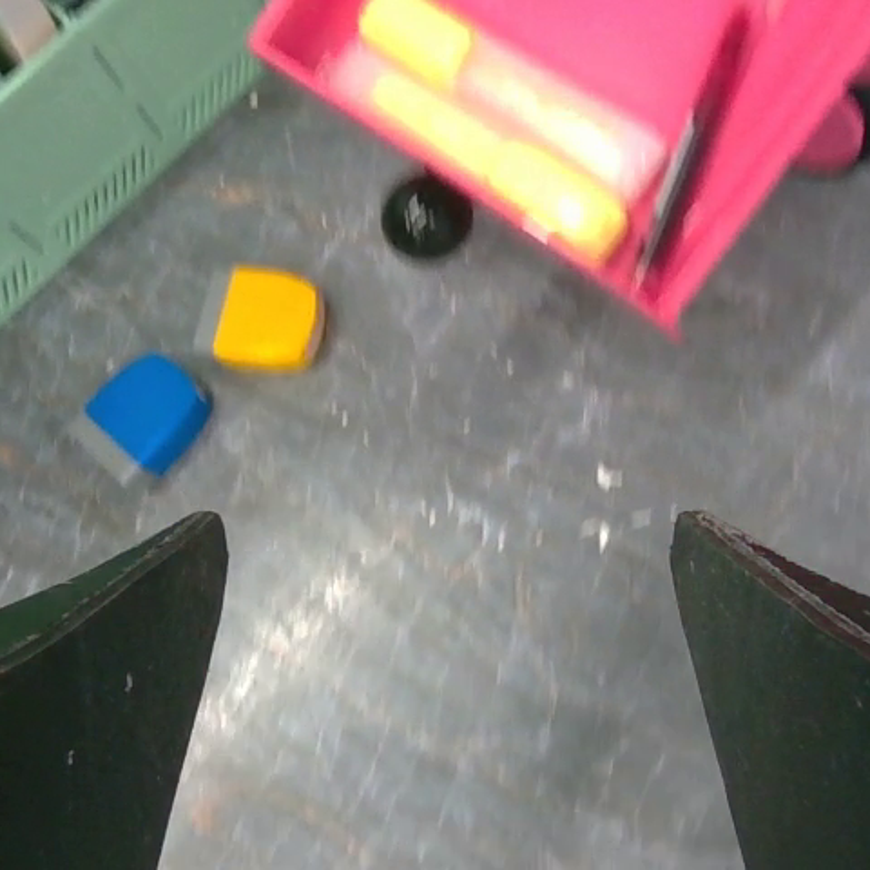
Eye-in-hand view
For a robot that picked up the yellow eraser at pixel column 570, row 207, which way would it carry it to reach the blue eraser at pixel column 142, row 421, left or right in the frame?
Left
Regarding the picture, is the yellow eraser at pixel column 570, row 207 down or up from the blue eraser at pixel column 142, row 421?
Up
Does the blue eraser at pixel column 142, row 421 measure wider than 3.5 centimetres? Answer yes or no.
Yes
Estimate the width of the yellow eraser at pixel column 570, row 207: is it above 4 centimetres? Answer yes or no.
No
